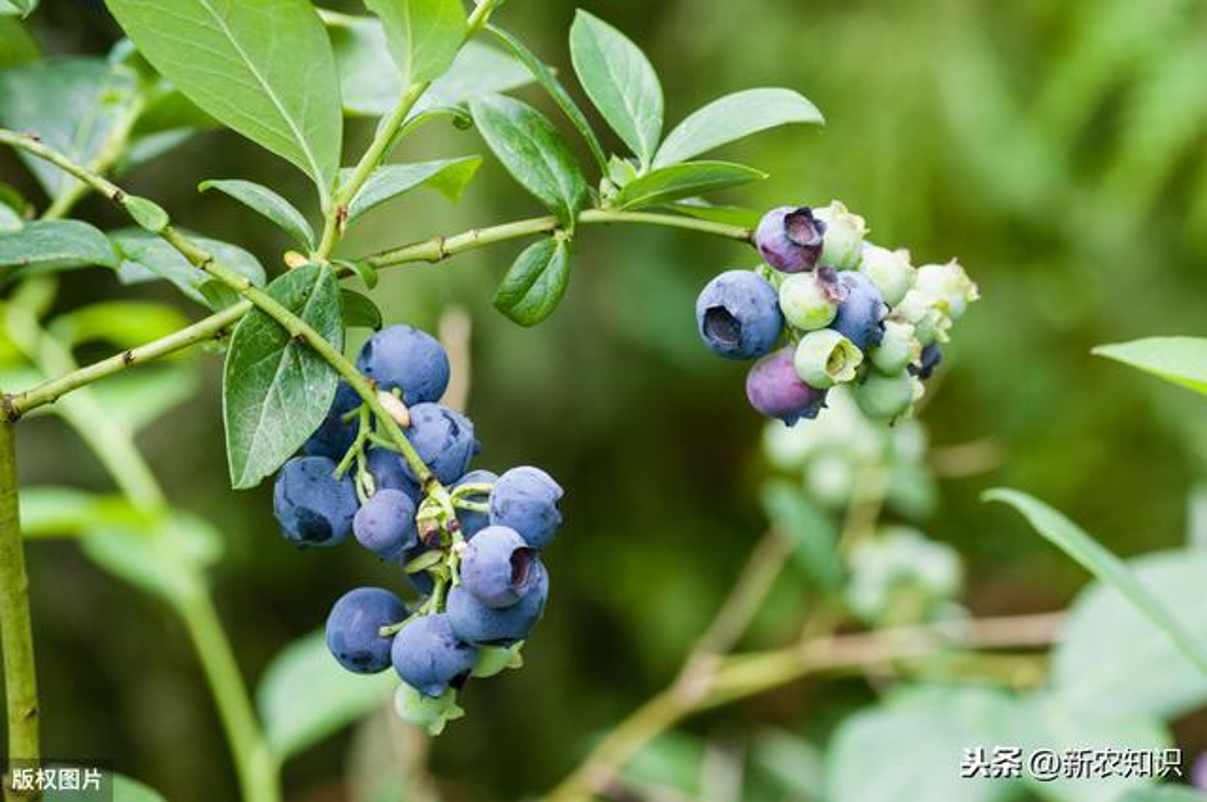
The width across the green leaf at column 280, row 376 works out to 17 mm.
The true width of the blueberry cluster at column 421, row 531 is 41 mm.
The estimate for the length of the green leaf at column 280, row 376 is 35 mm.
